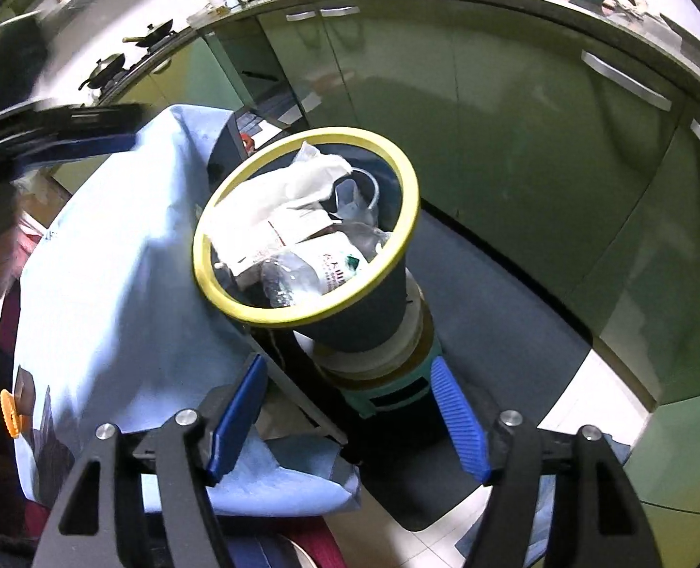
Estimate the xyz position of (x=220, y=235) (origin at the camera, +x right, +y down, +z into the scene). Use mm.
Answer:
(-130, -49, 279)

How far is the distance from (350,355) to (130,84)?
191.9cm

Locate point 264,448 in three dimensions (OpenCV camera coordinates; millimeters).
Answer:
(-71, 138, 215)

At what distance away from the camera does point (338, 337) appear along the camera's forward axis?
0.384m

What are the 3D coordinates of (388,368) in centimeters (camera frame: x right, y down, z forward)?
(6.5, 14.2, 48.3)

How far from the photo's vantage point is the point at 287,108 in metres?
1.224

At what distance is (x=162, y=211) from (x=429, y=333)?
45.2cm

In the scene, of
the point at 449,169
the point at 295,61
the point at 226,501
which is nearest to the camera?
the point at 226,501

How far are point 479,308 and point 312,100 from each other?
0.967 meters

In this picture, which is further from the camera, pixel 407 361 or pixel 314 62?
pixel 314 62

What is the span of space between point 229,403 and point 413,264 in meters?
0.920

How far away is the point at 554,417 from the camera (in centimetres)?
63.6

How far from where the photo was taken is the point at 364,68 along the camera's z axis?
63.0 centimetres

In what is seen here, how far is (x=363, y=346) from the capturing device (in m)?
0.434

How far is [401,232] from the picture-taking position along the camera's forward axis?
0.222 m

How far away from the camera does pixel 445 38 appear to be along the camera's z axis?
0.386 metres

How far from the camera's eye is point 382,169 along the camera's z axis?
0.975 feet

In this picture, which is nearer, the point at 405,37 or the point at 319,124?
the point at 405,37

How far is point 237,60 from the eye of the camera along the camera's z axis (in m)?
1.154

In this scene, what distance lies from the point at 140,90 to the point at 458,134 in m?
1.779

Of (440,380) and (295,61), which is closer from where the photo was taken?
(440,380)

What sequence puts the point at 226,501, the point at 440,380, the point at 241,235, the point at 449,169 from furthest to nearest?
the point at 449,169, the point at 241,235, the point at 226,501, the point at 440,380

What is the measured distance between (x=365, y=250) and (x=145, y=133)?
435mm
